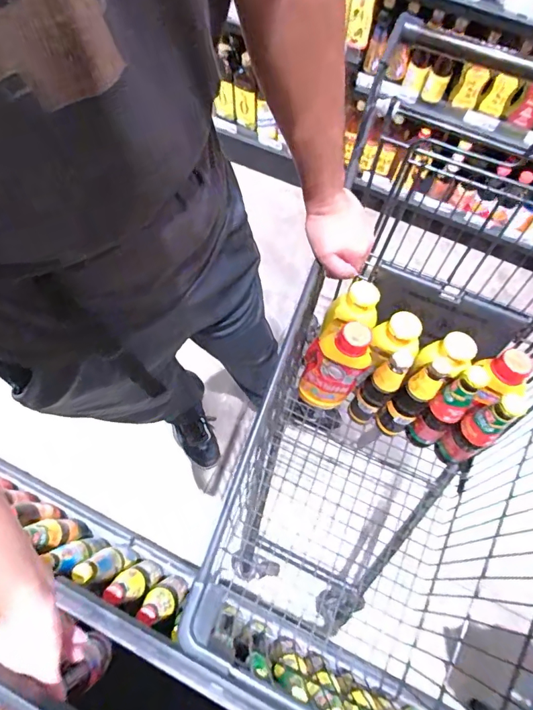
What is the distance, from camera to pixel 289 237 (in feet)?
4.819

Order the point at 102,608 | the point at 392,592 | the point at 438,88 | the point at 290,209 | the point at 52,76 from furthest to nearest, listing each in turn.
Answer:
the point at 290,209, the point at 438,88, the point at 392,592, the point at 102,608, the point at 52,76

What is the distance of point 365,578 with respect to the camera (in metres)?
0.717

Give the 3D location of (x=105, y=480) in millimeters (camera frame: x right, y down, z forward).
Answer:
(-453, 353, 1164)

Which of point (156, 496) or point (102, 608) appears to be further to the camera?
point (156, 496)

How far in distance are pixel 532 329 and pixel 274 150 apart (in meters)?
1.127

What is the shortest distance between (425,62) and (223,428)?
1.154m

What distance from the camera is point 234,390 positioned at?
4.288ft

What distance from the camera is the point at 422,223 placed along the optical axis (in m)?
1.437

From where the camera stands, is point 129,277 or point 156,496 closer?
point 129,277

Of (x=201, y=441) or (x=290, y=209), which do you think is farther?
(x=290, y=209)

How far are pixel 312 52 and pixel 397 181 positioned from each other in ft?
4.048

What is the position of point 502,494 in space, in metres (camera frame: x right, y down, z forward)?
(0.370, 0.219, 0.650)

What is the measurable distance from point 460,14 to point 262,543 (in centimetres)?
123.7

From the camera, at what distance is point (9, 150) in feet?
0.746

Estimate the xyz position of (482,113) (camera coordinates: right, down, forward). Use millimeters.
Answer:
(596, -667, 1145)

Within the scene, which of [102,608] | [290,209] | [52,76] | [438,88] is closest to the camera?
[52,76]

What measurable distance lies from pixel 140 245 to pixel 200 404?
88.6cm

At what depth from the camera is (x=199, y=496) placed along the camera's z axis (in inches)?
46.79

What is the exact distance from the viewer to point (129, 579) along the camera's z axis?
2.651ft

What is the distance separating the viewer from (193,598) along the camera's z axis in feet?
1.404

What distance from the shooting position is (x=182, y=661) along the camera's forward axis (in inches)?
24.04

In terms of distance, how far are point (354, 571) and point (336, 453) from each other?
20.7cm
